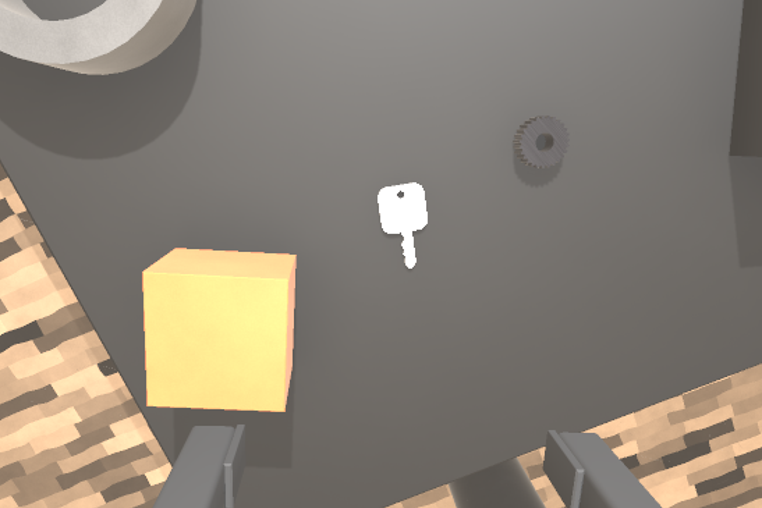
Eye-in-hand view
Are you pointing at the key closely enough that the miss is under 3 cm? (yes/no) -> no
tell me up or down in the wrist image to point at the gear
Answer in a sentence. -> Camera frame says up.
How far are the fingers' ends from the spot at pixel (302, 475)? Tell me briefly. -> My estimate: 20.6 cm.
